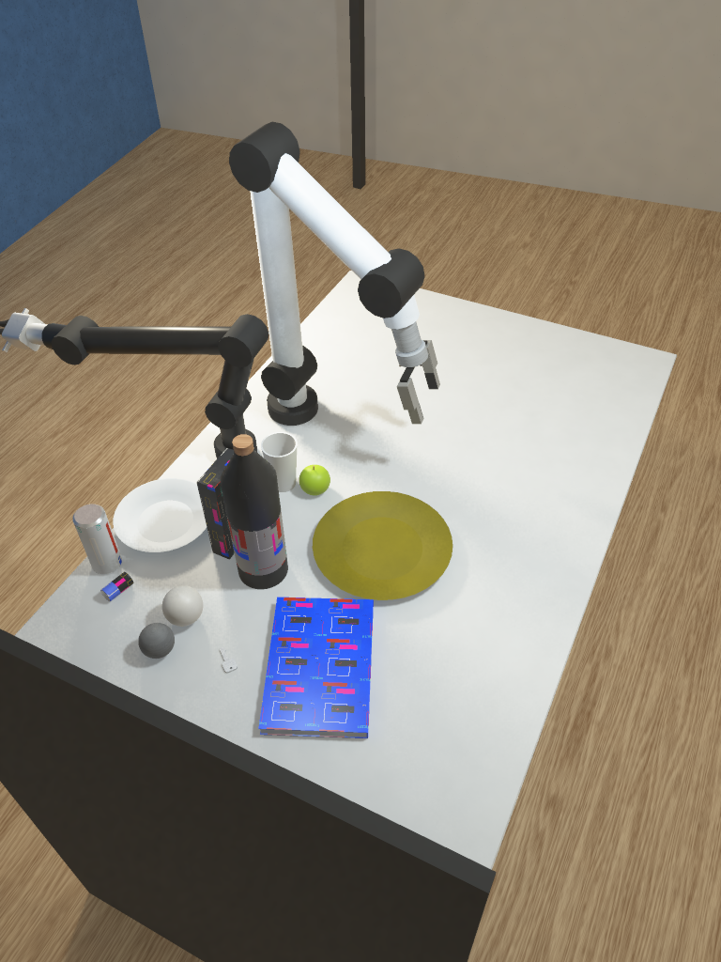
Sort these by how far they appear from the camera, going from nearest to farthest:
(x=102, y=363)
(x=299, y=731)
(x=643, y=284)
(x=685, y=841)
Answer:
1. (x=299, y=731)
2. (x=685, y=841)
3. (x=102, y=363)
4. (x=643, y=284)

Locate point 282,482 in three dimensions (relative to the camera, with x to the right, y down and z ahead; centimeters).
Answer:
(-14.9, 0.3, 152.4)

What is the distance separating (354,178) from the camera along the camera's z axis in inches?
168.05

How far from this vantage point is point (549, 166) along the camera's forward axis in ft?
13.867

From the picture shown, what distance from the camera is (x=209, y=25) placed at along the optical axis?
14.249 ft

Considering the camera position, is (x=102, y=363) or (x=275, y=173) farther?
(x=102, y=363)

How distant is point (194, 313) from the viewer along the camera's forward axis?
352.3 cm

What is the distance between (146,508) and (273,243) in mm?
542

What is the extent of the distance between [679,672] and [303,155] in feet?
11.668

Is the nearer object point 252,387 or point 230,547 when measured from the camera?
point 230,547

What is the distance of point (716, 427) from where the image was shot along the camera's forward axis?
2973 millimetres

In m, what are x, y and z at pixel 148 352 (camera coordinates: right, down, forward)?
(-0.382, -0.231, 1.450)

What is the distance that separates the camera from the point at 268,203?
1347 mm

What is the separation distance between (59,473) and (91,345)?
1.508 metres

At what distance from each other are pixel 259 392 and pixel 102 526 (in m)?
0.539

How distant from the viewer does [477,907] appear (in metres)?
0.750

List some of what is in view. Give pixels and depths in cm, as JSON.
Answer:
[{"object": "battery", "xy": [116, 586], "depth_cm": 136.9}, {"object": "cup", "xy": [284, 462], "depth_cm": 148.1}]

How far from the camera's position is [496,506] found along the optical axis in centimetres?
151.6
